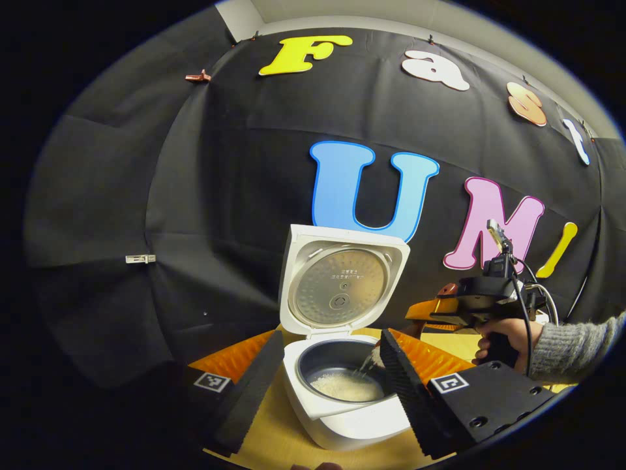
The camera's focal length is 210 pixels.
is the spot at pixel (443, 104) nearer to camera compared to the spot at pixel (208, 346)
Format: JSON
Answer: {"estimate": true}
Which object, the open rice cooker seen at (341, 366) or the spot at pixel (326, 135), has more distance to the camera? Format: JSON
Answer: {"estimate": "spot at pixel (326, 135)"}
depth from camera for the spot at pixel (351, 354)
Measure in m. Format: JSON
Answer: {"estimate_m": 0.393}
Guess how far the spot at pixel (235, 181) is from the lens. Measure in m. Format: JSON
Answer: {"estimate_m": 0.582}
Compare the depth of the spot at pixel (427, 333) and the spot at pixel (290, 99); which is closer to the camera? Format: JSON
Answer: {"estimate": "spot at pixel (290, 99)"}
